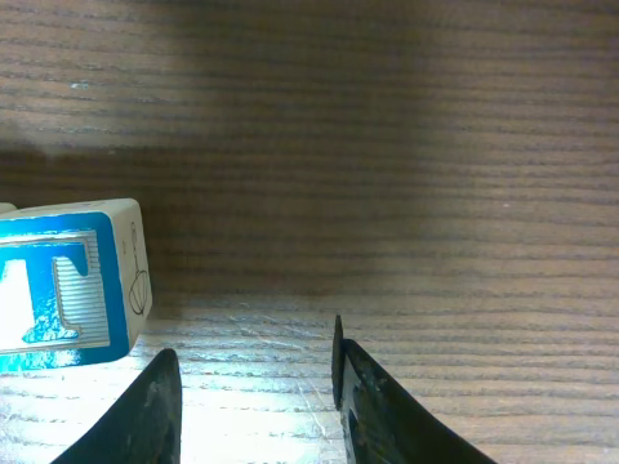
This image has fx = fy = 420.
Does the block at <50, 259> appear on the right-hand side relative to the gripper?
no
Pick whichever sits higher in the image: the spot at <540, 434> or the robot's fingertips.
the robot's fingertips
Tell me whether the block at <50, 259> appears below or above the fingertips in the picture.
above
